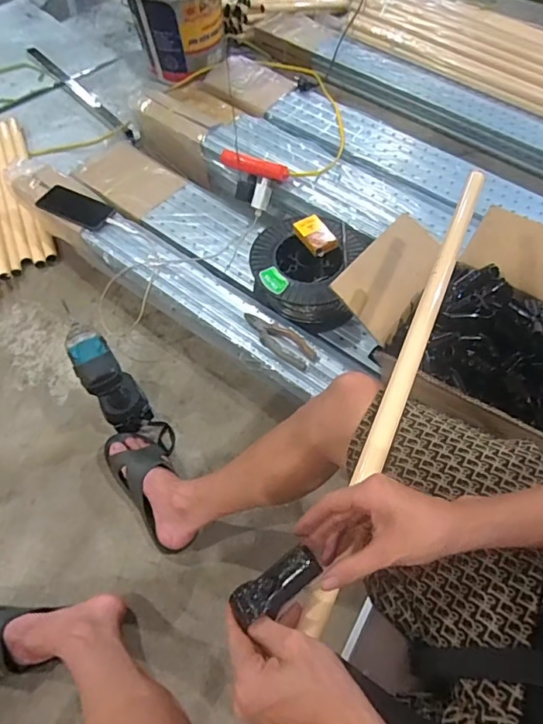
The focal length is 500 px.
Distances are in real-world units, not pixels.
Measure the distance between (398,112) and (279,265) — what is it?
2.746 feet

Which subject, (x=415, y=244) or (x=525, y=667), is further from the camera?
(x=415, y=244)

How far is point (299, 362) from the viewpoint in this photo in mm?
925

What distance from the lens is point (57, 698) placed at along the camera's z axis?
2.744 ft

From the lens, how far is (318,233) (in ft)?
3.333

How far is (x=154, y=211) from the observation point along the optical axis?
4.064ft

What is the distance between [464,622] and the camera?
0.431 meters

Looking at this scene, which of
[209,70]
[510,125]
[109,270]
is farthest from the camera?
[209,70]

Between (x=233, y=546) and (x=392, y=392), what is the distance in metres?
0.501

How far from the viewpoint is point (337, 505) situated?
17.58 inches

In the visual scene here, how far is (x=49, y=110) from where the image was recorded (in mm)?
1560

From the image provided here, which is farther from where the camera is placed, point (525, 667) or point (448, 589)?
point (448, 589)

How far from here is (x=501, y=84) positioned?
1.392 meters

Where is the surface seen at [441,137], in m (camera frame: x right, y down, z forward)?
(0.522, -0.686, 1.441)

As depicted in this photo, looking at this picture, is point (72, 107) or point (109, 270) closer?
point (109, 270)

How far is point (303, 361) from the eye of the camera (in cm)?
92.7

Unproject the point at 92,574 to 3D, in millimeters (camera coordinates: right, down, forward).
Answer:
(-297, 363, 917)

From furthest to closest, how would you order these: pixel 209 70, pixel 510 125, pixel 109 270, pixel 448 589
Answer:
1. pixel 209 70
2. pixel 510 125
3. pixel 109 270
4. pixel 448 589

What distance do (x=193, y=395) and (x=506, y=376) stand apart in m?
0.632

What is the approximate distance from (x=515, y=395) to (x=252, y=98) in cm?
118.8

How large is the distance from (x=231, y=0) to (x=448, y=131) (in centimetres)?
84.3

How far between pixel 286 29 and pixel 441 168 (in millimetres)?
783

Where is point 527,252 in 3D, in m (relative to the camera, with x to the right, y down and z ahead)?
(0.488, -0.210, 0.880)
